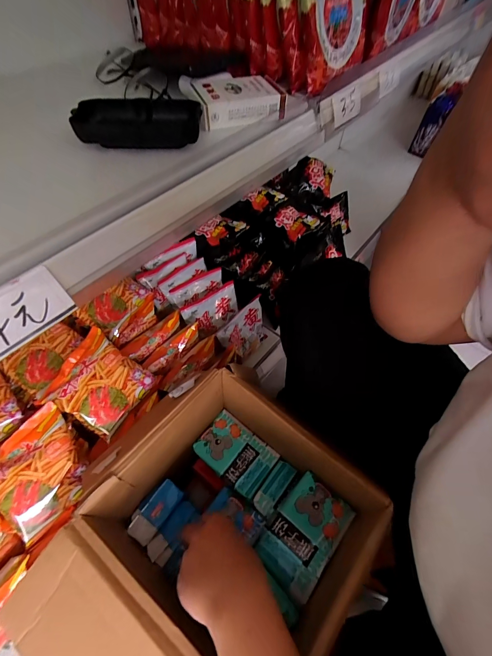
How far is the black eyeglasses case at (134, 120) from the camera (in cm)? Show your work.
Endpoints: (69, 123), (200, 123)
Actual size ≈ 12.1 cm
Size in pixels = 200 − 69 = 131 px
Focal length ≈ 320 px
Depth = focal length × actual size / size in pixels = 320 × 12.1 / 131 = 29.6 cm
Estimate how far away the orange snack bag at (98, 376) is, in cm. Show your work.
Endpoints: (99, 328), (42, 400)
Actual size ≈ 15.1 cm
Size in pixels = √((99 − 42)² + (400 − 328)²) = 92 px
Depth = focal length × actual size / size in pixels = 320 × 15.1 / 92 = 52.5 cm
